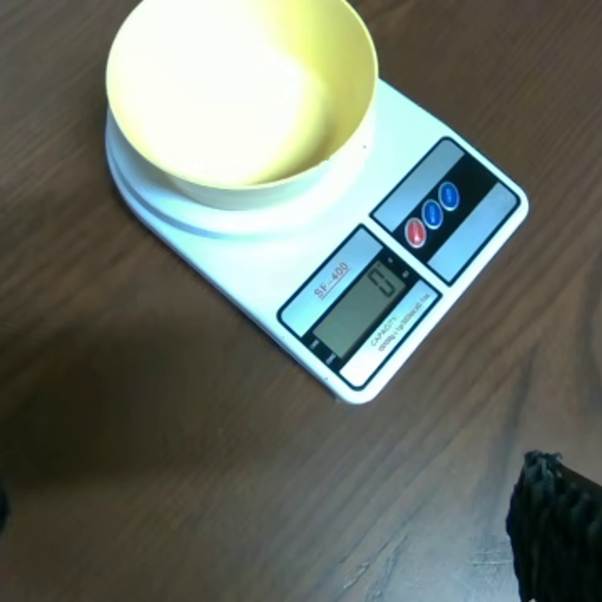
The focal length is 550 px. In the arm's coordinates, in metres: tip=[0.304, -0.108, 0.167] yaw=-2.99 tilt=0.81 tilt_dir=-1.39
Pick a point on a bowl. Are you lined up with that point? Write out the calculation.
Bowl: at (241, 92)
Spot straight below the gripper: (267, 500)
Error right in the picture ≈ -0.013 m
Error up in the picture ≈ 0.197 m
Picture right, in the arm's axes = (cos(yaw), sin(yaw)) = (cos(-2.99), sin(-2.99)) = (-0.989, -0.151)
Picture up, in the arm's axes = (-sin(yaw), cos(yaw)) = (0.151, -0.989)
Move = error right × picture right + error up × picture up = -0.013 × (-0.989, -0.151) + 0.197 × (0.151, -0.989) = (0.043, -0.193) m
Goal = tip + move = (0.304, -0.108) + (0.043, -0.193) = (0.347, -0.301) m
Distance to move = √(0.043² + (-0.193)²) = 0.198 m
Lined up (within 0.02 m)? 0.198 ≥ 0.02, so no
